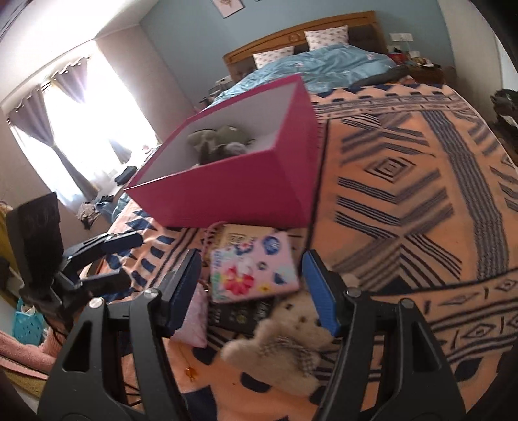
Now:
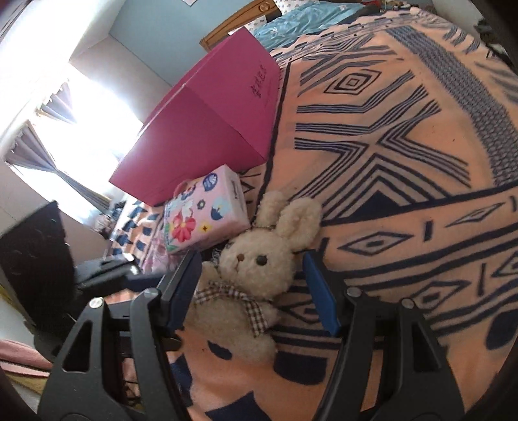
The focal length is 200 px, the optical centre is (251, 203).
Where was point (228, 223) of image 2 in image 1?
[290, 289]
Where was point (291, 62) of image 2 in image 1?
[330, 119]
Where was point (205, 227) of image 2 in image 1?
[265, 288]
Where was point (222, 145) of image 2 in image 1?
[276, 206]
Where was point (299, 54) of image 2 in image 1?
[338, 113]
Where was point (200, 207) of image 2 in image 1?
[260, 268]
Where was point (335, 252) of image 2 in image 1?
hidden
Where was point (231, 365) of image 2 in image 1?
[267, 396]
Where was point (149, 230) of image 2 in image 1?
[160, 252]
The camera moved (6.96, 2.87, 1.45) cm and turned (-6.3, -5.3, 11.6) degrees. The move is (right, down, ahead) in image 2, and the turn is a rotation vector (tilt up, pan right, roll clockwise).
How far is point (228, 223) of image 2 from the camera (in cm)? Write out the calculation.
Match in image 1: (290, 289)
Lens distortion: too large to triangulate
Estimated depth ≈ 13.1 cm
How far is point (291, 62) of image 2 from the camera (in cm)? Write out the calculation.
Match in image 1: (330, 119)
Lens distortion: too large to triangulate
Estimated depth ≈ 29.2 cm
